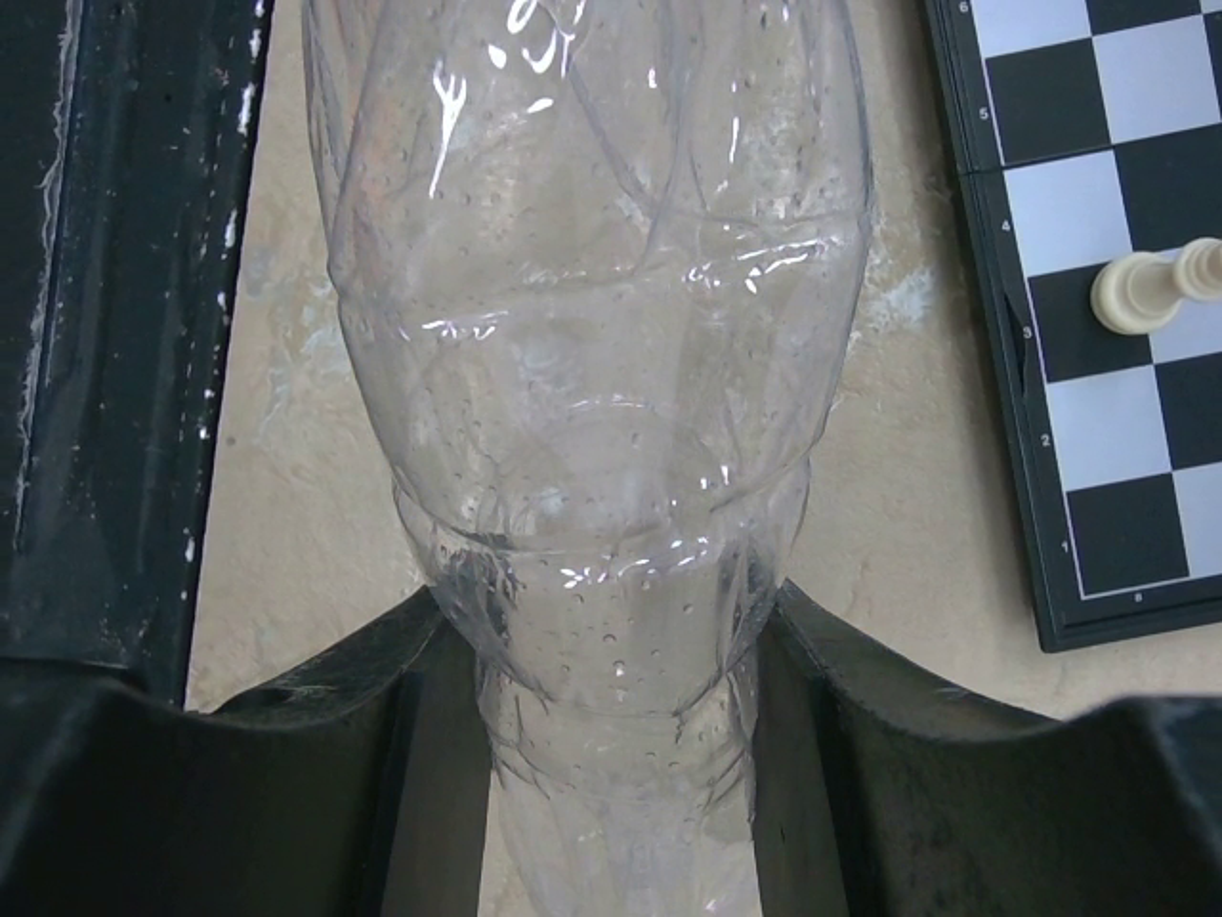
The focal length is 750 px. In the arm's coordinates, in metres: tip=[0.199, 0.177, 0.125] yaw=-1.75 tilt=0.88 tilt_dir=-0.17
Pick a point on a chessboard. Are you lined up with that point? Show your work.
Chessboard: at (1079, 104)
Going straight down, the gripper lands at: (623, 522)
Offset right in the image ~ 0.148 m
Offset up in the image ~ 0.138 m
Image right, in the arm's axes = (cos(yaw), sin(yaw)) = (cos(-1.75), sin(-1.75)) = (-0.178, -0.984)
Image up, in the arm's axes = (-sin(yaw), cos(yaw)) = (0.984, -0.178)
Move = offset right * image right + offset up * image up = 0.148 * (-0.178, -0.984) + 0.138 * (0.984, -0.178) = (0.109, -0.170) m
Target = tip + move = (0.199, 0.177) + (0.109, -0.170) = (0.308, 0.007) m
Length of the move = sqrt(0.109**2 + (-0.170)**2) = 0.202 m
Lined up (within 0.02 m)? 0.202 >= 0.02, so no
